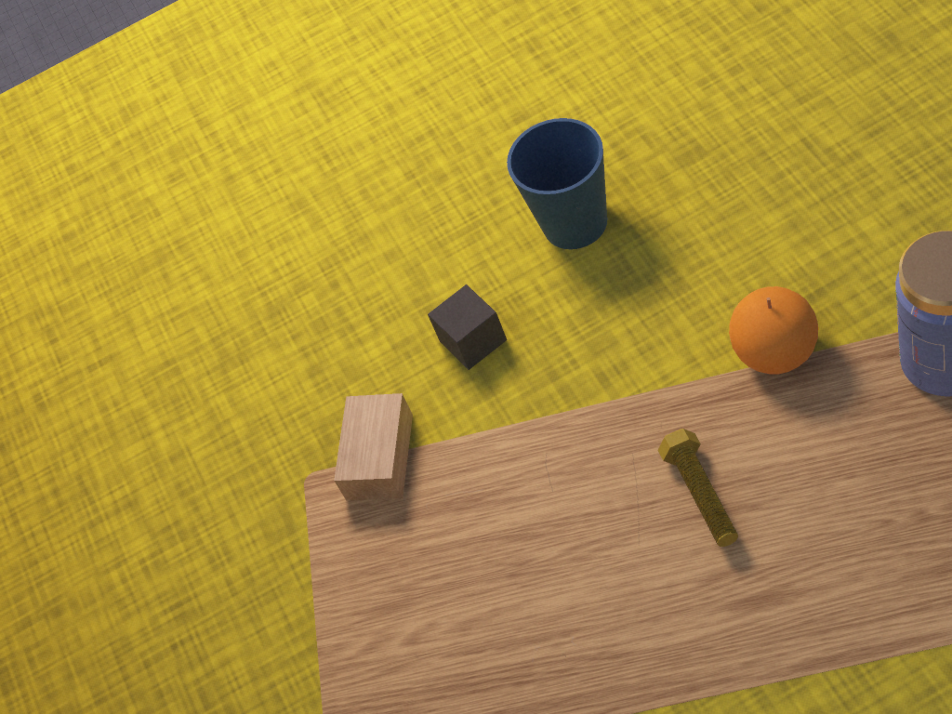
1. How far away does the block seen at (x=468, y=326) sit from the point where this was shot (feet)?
4.2ft.
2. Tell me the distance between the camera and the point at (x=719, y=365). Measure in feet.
4.1ft.
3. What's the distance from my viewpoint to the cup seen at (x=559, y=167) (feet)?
4.4ft.
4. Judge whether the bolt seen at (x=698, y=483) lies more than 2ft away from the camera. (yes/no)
Yes.
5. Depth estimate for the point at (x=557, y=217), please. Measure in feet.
4.2ft.
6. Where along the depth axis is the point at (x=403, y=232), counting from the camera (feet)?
4.5ft.
